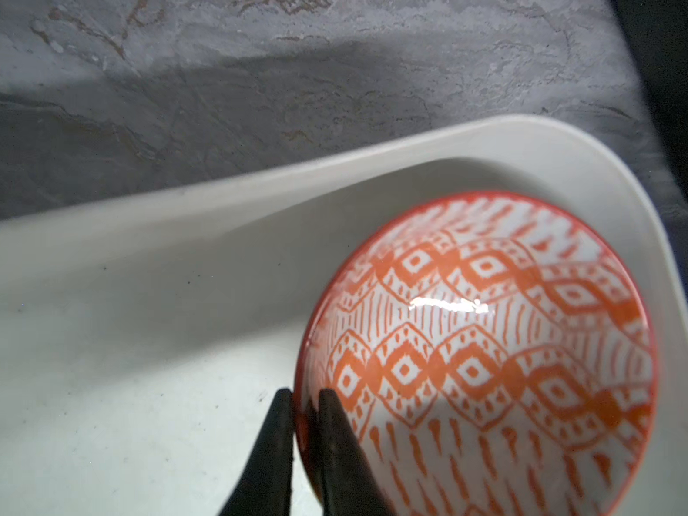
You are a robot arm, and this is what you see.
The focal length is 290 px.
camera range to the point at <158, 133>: 12.6 cm
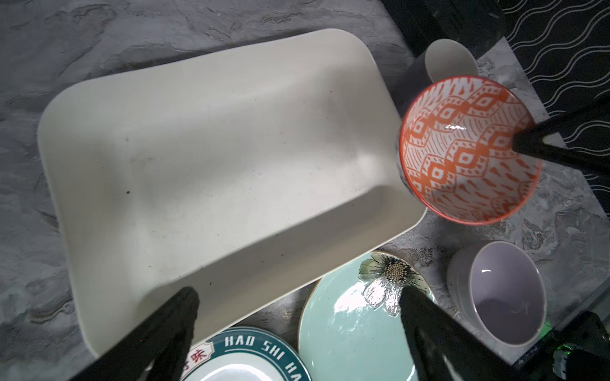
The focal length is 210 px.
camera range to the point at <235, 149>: 29.8 cm
